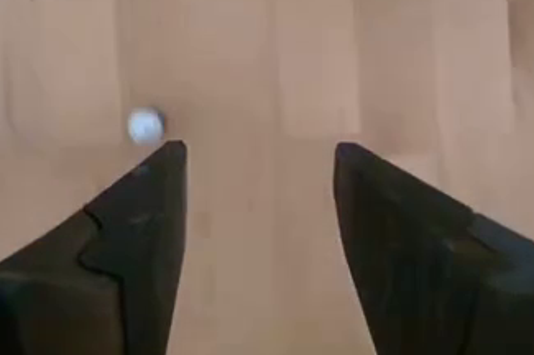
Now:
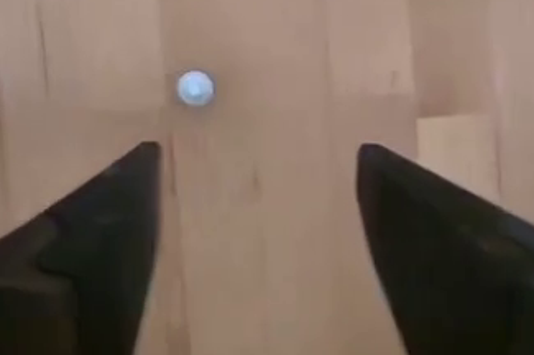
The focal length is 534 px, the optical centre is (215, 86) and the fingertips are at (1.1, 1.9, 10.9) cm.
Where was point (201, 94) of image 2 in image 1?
[145, 134]
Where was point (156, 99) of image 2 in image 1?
[115, 133]
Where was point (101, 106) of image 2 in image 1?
[61, 139]
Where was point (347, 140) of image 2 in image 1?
[295, 174]
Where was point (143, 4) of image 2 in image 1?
[103, 43]
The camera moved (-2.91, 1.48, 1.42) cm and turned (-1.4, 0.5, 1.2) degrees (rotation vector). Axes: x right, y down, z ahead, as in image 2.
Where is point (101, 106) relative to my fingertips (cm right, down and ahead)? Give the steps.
In image 1: (61, 139)
Lens distortion: small
With the camera's turn undone = (61, 139) rotated by (1.4, -0.5, -1.2) degrees = (57, 129)
Parallax in x = 57 - 101 = -44 px
Pixels from centre = 57 - 215 = -158 px
Depth = (focal length × move right - pixels from centre × move ahead) / parallax = (534 × (-2.91) - (-158) × 1.42) / (-44) = (-1553.94 - (-224.36)) / (-44) = -1329.58 / (-44) = 30.2 cm
Right of the camera = (x - centre x) × depth / focal length = (101 - 215) × 30.2 / 534 = -6.4 cm
Down from the camera = (y - centre y) × depth / focal length = (106 - 86) × 30.2 / 534 = 1.1 cm
From the fingertips = (right, down, depth) - fingertips = (-6.4, 1.1, 30.2) - (1.1, 1.9, 10.9) = (-7.5, -0.8, 19.3) cm
Would closing now pinch that exact spot? no
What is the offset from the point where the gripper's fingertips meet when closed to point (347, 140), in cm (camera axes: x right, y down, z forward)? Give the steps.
In image 1: (295, 174)
Lens distortion: small
With the camera's turn undone = (295, 174) rotated by (1.4, -0.5, -1.2) degrees = (292, 159)
Parallax in x = 292 - 347 = -55 px
Pixels from centre = 292 - 215 = 77 px
Depth = (focal length × move right - pixels from centre × move ahead) / parallax = (534 × (-2.91) - 77 × 1.42) / (-55) = (-1553.94 - 109.34) / (-55) = -1663.28 / (-55) = 30.2 cm
Right of the camera = (x - centre x) × depth / focal length = (347 - 215) × 30.2 / 534 = 7.5 cm
Down from the camera = (y - centre y) × depth / focal length = (140 - 86) × 30.2 / 534 = 3.1 cm
From the fingertips = (right, down, depth) - fingertips = (7.5, 3.1, 30.2) - (1.1, 1.9, 10.9) = (6.4, 1.2, 19.3) cm
Would closing now pinch that exact spot? no
